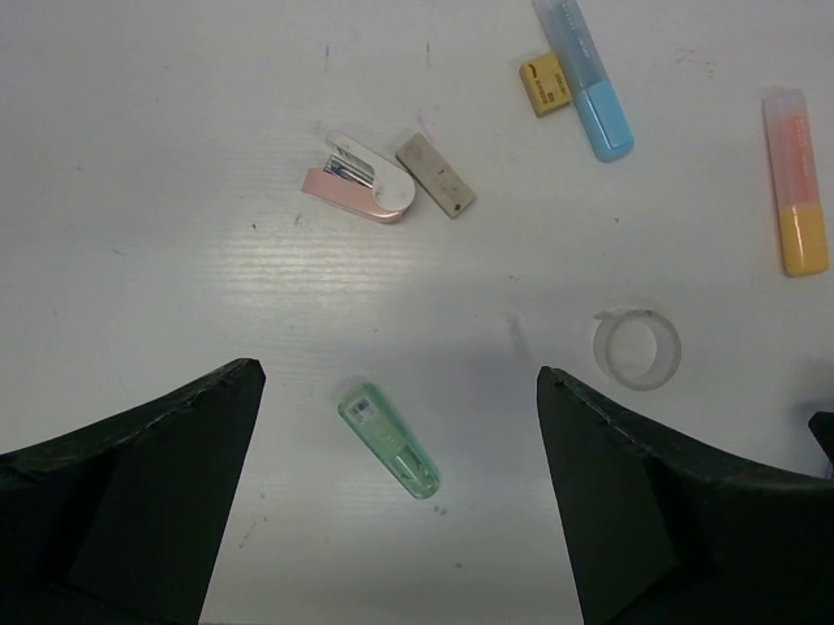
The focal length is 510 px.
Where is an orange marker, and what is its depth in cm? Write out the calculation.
Location: (794, 182)
Edge pixels: (783, 89), (807, 275)
Size in pixels = √((807 - 783)² + (275 - 89)²) = 188 px
Real size ≈ 11.9 cm
Depth = focal length × real size / size in pixels = 510 × 11.9 / 188 = 32.3 cm
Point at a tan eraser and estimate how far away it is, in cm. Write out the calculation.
Location: (546, 86)
Edge pixels: (534, 57), (556, 110)
Size in pixels = √((556 - 534)² + (110 - 57)²) = 57 px
Real size ≈ 3.5 cm
Depth = focal length × real size / size in pixels = 510 × 3.5 / 57 = 31.3 cm
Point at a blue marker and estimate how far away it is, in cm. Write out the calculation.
Location: (587, 82)
Edge pixels: (567, 83), (603, 67)
Size in pixels = √((603 - 567)² + (83 - 67)²) = 39 px
Real size ≈ 2.3 cm
Depth = focal length × real size / size in pixels = 510 × 2.3 / 39 = 30.1 cm
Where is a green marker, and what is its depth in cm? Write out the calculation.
Location: (387, 440)
Edge pixels: (351, 390), (434, 494)
Size in pixels = √((434 - 351)² + (494 - 390)²) = 133 px
Real size ≈ 8.6 cm
Depth = focal length × real size / size in pixels = 510 × 8.6 / 133 = 33.0 cm
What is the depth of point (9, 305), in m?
0.32
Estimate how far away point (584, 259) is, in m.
0.33
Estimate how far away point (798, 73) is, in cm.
32.9
